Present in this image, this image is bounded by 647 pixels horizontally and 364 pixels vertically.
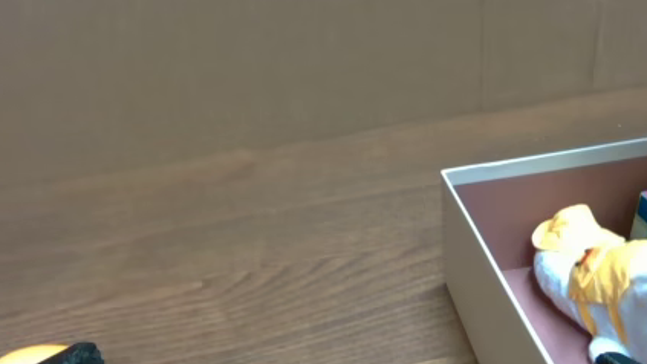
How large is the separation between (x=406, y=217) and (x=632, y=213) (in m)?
0.18

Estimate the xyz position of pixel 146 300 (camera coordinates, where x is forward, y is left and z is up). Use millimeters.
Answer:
(392, 138, -93)

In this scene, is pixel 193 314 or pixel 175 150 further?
pixel 175 150

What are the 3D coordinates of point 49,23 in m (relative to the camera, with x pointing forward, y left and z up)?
(0.534, 0.285, 0.165)

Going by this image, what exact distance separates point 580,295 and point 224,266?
0.27 meters

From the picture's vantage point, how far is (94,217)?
1.726 feet

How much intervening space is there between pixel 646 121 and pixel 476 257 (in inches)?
15.75

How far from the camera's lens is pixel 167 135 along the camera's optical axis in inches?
23.76

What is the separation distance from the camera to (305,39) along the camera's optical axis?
559 millimetres

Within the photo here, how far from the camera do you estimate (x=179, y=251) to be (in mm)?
446

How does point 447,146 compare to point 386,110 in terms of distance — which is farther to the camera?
point 386,110

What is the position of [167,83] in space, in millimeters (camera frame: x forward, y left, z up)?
(573, 175, 111)

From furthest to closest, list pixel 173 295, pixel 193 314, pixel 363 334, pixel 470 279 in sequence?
pixel 173 295 → pixel 193 314 → pixel 363 334 → pixel 470 279

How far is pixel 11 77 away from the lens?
1.831ft

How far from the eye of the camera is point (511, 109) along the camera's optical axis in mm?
610

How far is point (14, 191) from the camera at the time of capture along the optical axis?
61.2 centimetres

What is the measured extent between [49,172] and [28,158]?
27 millimetres

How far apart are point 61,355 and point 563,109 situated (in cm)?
61.4

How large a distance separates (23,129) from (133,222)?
20.4 cm

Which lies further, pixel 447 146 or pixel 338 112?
pixel 338 112

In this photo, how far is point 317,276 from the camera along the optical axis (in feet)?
1.26

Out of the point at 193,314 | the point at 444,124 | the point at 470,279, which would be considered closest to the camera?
the point at 470,279

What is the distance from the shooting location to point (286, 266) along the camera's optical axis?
1.316 feet
